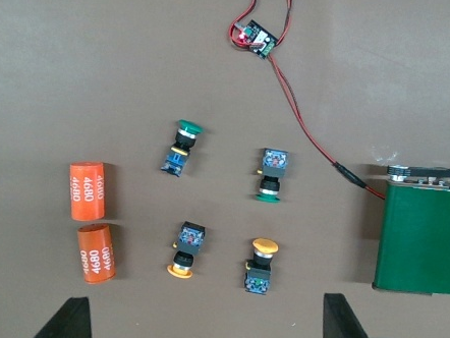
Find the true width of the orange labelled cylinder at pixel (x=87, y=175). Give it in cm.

4.6 cm

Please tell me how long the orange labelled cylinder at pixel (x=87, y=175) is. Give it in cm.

8.4 cm

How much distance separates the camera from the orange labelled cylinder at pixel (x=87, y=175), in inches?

22.1 in

